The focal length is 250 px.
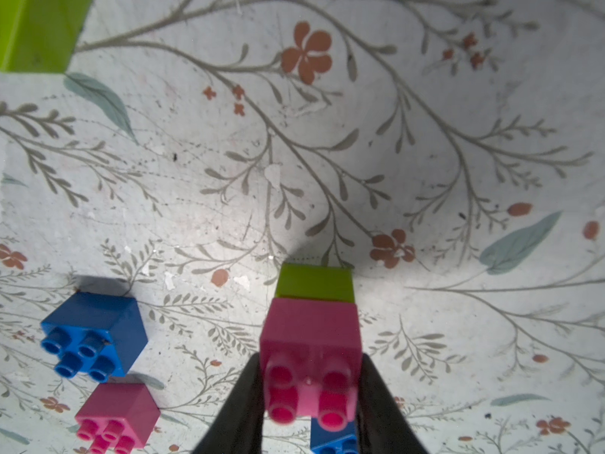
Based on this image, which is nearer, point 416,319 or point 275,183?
point 275,183

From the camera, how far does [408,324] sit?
126 millimetres

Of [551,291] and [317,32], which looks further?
[551,291]

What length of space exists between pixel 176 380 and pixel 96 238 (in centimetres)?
9.6

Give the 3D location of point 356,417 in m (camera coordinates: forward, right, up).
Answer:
(0.089, 0.019, -0.062)

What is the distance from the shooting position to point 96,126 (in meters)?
0.096

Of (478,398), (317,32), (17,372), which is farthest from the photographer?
(17,372)

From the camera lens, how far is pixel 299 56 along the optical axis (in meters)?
0.080

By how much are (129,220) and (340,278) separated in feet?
0.307

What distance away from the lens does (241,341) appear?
14.2cm

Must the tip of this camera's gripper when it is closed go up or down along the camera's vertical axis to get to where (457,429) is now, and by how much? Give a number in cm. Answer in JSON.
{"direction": "down", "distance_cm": 7.3}

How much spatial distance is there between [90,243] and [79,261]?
0.53 inches

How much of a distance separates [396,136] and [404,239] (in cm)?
4.0

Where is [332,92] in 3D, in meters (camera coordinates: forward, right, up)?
(0.084, 0.010, 0.042)

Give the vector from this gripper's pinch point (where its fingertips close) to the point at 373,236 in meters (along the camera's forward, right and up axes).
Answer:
(0.010, 0.025, 0.045)

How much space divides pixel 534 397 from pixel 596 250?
0.095 meters

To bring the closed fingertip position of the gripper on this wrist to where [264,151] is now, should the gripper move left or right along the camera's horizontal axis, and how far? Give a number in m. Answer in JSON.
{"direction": "left", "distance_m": 0.019}

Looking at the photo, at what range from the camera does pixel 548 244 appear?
0.329 ft

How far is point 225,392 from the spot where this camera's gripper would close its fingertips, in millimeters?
100

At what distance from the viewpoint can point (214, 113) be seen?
0.090 metres

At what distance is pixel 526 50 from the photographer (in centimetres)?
7.3

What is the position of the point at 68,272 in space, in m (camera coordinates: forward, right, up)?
(0.131, -0.115, -0.021)

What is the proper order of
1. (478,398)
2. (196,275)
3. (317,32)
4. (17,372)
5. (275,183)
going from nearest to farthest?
(317,32), (275,183), (196,275), (478,398), (17,372)

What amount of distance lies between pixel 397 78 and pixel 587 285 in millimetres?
121

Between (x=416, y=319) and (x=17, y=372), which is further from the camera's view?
(x=17, y=372)

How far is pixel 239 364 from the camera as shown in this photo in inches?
5.97

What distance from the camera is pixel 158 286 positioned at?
130mm
